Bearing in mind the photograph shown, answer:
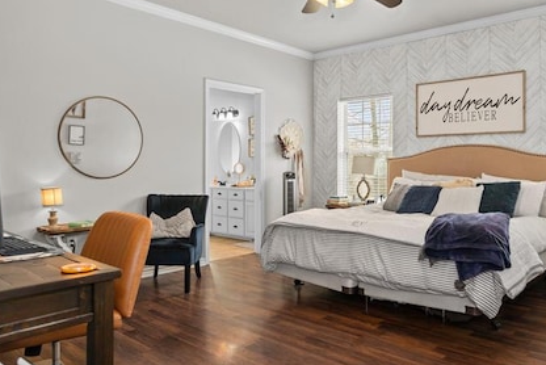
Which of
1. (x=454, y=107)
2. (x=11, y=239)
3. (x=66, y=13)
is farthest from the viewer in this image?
(x=454, y=107)

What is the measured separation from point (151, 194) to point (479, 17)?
4.06 metres

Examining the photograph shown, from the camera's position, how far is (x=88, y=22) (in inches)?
181

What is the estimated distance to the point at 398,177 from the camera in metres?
5.41

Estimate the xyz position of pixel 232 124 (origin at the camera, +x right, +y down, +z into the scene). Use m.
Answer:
(-0.67, -1.02, 8.28)

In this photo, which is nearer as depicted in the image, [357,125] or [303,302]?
[303,302]

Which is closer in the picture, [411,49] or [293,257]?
[293,257]

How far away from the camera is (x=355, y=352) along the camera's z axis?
2.86 m

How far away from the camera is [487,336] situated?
2991 mm

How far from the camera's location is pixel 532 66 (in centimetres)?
466

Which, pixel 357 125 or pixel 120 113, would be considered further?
pixel 357 125

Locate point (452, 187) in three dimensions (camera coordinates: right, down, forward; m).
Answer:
(1.80, 0.05, 4.53)

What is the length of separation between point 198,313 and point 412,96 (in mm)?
3678

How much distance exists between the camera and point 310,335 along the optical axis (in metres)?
3.17

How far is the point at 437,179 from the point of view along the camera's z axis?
496 cm

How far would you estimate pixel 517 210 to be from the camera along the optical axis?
4.12 m

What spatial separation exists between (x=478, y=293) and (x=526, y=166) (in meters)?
2.41

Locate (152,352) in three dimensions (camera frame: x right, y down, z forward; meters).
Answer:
(-0.73, 1.05, 3.01)

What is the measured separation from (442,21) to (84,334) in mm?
4768

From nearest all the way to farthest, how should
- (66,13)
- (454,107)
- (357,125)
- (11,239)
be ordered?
(11,239) → (66,13) → (454,107) → (357,125)

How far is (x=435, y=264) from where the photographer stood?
120 inches

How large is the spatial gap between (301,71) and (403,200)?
2903mm

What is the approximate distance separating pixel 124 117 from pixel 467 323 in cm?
369
